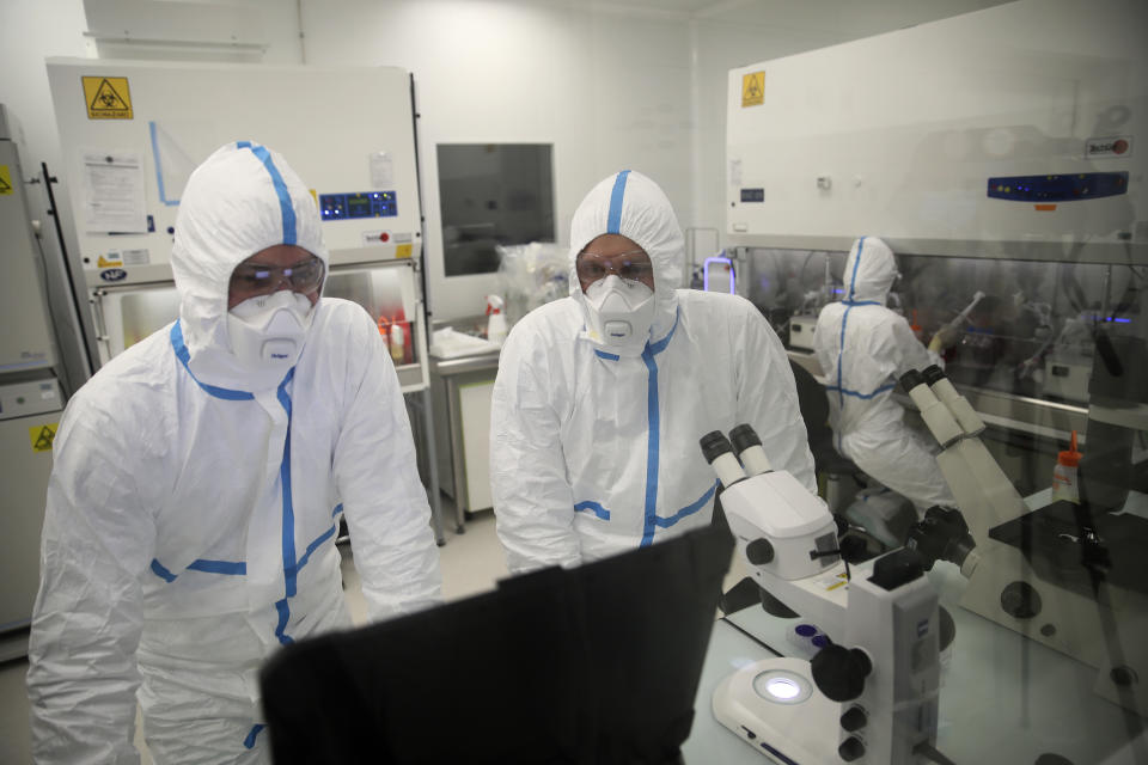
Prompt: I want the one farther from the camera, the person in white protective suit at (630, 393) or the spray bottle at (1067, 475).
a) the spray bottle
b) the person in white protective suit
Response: a

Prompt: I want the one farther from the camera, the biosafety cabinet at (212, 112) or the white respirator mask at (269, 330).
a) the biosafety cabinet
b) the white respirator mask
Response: a

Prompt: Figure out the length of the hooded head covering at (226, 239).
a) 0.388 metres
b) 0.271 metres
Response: a

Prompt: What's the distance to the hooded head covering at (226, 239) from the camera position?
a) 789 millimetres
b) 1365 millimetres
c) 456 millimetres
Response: b

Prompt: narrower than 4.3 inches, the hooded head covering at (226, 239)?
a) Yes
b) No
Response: b

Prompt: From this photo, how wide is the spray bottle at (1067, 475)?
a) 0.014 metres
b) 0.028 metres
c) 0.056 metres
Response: c

